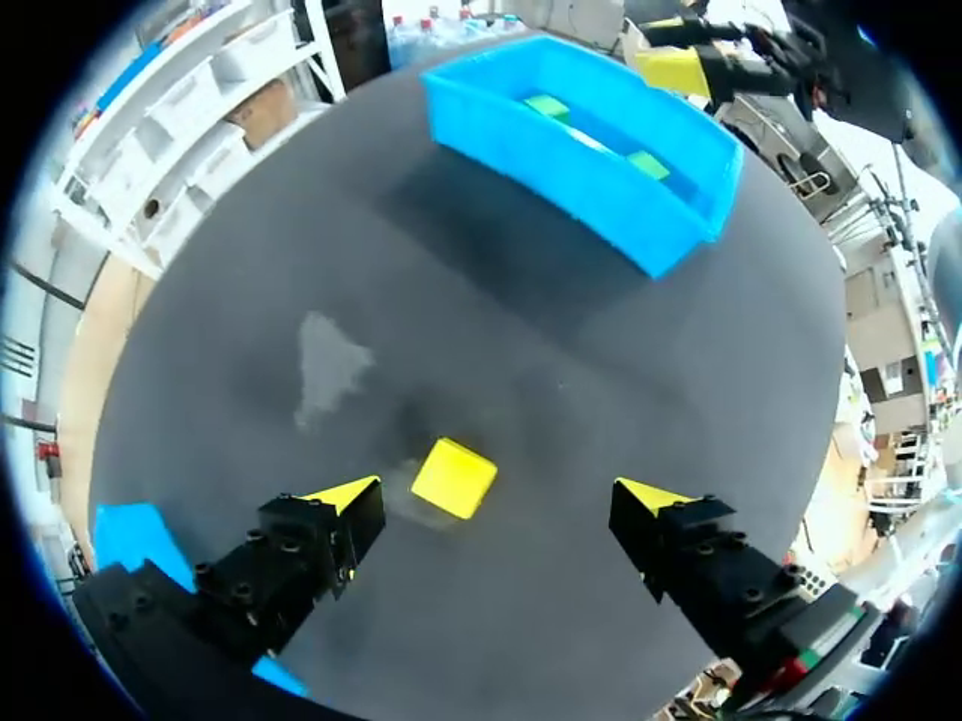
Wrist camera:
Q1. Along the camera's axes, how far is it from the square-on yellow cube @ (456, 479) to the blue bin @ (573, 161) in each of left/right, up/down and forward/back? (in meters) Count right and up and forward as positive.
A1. +0.067, +0.182, +0.021

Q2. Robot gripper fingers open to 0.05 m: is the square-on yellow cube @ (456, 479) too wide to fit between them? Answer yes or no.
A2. no

